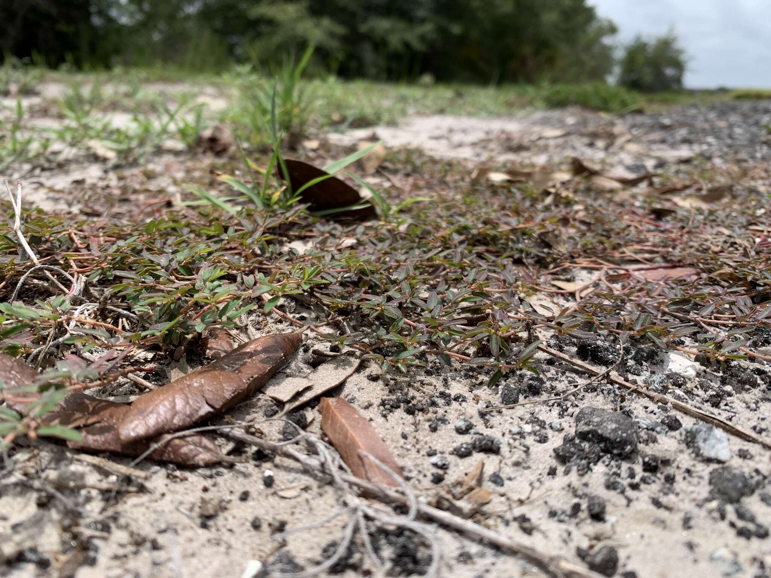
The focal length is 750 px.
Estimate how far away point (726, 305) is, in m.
0.365
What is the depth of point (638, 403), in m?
0.318
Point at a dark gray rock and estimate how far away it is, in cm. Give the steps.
Location: (607, 431)
Edge pixels: (576, 416), (636, 444)
Apparent span = sqrt((636 - 576)**2 + (444 - 416)**2) = 66 px
Actual span ~ 2.6 cm
Distance from the camera = focal length * actual span / apparent span = 750 * 2.6 / 66 = 29.5 cm
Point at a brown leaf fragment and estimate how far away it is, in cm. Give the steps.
Location: (108, 439)
Edge pixels: (49, 413), (220, 461)
Apparent span = sqrt((220 - 49)**2 + (461 - 413)**2) = 178 px
Actual span ~ 6.9 cm
Distance from the camera = focal length * actual span / apparent span = 750 * 6.9 / 178 = 29.1 cm
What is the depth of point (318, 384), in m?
0.325
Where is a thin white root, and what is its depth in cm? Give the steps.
Location: (19, 232)
Edge pixels: (4, 179), (65, 292)
Apparent span = sqrt((65 - 4)**2 + (292 - 179)**2) = 128 px
Actual span ~ 6.2 cm
Distance from the camera = focal length * actual span / apparent span = 750 * 6.2 / 128 = 36.3 cm
